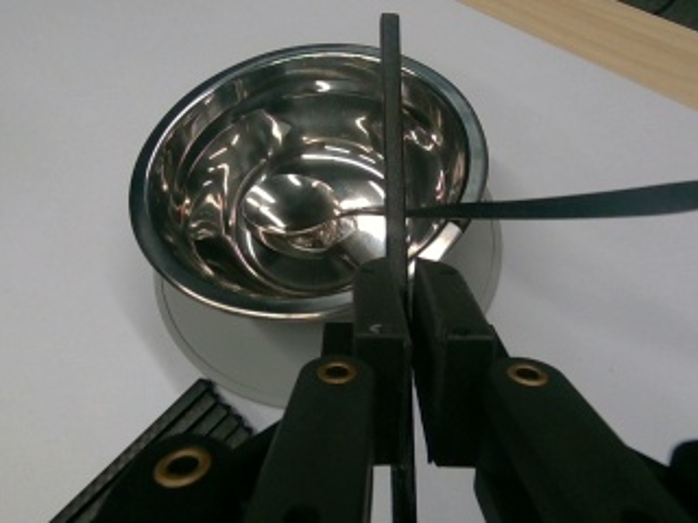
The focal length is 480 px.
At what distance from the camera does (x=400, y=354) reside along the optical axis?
0.074 metres

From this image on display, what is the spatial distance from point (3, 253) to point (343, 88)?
7.48 inches

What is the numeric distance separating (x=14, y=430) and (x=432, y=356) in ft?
0.650

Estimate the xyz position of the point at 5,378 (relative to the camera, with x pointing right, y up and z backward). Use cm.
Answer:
(-14.8, -5.1, -20.5)

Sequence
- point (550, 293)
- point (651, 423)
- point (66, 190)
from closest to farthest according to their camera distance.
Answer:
point (651, 423) < point (550, 293) < point (66, 190)

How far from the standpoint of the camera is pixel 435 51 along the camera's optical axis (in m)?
0.290

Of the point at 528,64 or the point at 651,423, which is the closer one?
the point at 651,423

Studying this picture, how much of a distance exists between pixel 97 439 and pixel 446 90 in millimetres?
199

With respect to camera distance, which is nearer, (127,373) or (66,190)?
(127,373)

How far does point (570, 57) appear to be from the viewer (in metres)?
0.275

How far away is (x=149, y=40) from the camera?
0.324 m

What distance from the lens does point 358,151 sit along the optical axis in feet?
0.750

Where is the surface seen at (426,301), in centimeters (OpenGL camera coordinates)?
(1.4, -0.7, -8.4)

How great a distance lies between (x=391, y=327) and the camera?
0.076 m

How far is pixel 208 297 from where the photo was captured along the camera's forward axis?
15.7cm

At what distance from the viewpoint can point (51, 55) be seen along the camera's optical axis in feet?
1.069

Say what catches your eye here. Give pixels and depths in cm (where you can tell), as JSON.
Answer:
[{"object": "shiny steel bowl", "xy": [221, 153], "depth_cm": 21.9}, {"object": "thin flat black utensil", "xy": [391, 131]}, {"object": "spoon", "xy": [297, 216], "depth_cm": 22.1}]

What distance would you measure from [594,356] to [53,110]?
0.328 m
